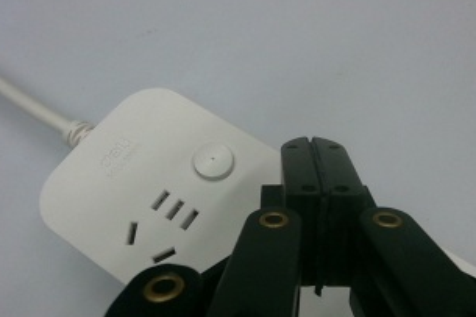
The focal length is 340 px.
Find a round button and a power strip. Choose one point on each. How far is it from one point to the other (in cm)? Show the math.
Round button: pixel (213, 156), depth ≈ 12.5 cm
Power strip: pixel (150, 194), depth ≈ 12.0 cm
Gap across the image ≈ 2.5 cm
Depth gap = 12.5 - 12.0 = 0.5 cm
Distance = √(gap across the image² + depth gap²) = √(2.5² + 0.5²) = 2.5 cm
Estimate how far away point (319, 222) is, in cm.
8.2
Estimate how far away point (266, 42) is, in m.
0.188
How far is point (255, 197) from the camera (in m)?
0.122
